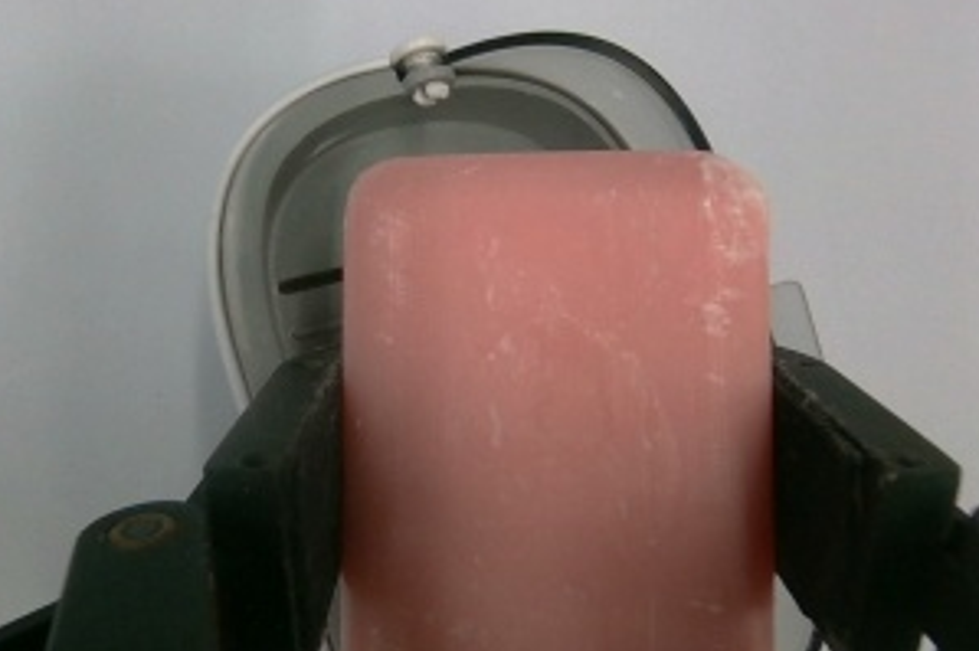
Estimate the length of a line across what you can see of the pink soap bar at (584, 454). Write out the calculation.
Physical size ≈ 4.7 cm
Endpoints: (345, 454), (771, 454)
Apparent size = 771 − 345 = 426 px
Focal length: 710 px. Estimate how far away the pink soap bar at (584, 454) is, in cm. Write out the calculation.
Distance from the camera = focal length × physical size / apparent size = 710 × 4.7 / 426 = 7.8 cm
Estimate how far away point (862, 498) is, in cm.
6.7
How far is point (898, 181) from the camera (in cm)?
18.6
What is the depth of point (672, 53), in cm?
17.7
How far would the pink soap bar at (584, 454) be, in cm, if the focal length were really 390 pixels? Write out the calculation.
Distance from the camera = focal length × physical size / apparent size = 390 × 4.7 / 426 = 4.3 cm
